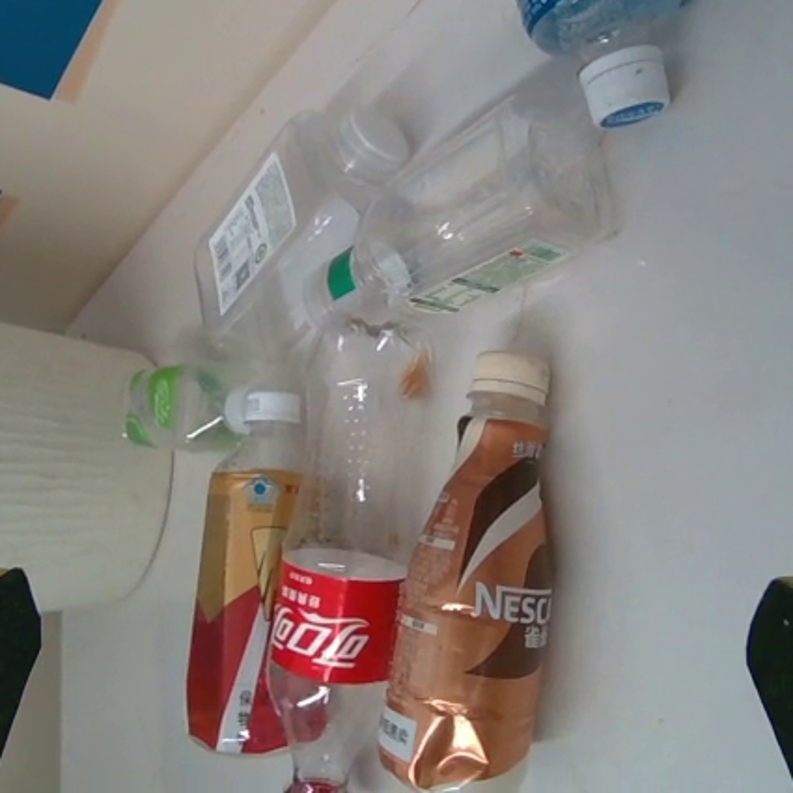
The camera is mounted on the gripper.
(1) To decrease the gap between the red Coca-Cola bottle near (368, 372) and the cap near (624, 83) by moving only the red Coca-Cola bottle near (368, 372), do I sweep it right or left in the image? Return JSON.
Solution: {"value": "right"}
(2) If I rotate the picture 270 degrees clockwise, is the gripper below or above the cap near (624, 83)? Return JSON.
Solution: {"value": "below"}
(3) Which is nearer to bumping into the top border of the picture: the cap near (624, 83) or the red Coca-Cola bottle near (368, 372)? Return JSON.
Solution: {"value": "the cap"}
